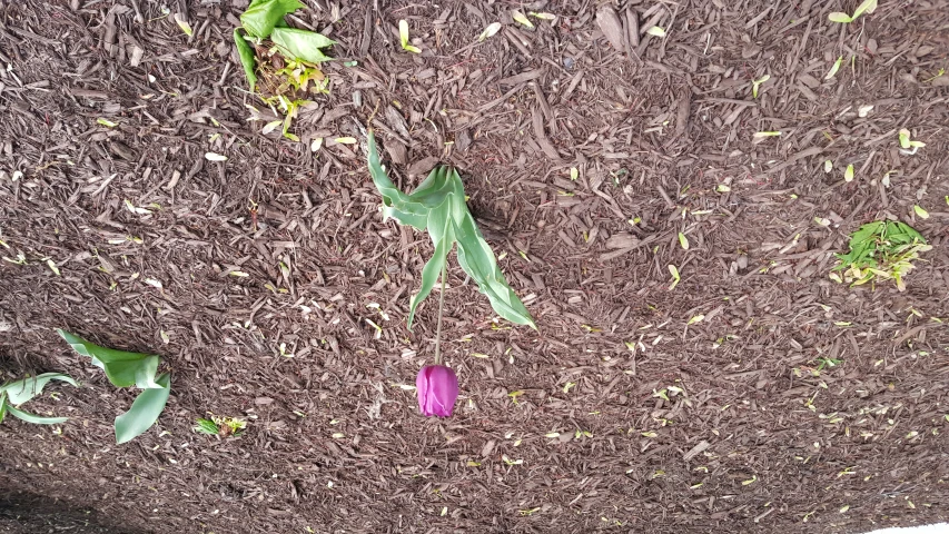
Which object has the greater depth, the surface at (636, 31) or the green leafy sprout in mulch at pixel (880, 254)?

the green leafy sprout in mulch at pixel (880, 254)

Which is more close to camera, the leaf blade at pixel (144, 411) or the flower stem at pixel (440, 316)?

the flower stem

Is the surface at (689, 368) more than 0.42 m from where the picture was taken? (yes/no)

yes

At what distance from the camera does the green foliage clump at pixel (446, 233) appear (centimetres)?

~62.1 cm

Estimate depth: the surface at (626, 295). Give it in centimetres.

~76.2 cm

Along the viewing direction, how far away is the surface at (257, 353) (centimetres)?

~78.9 cm

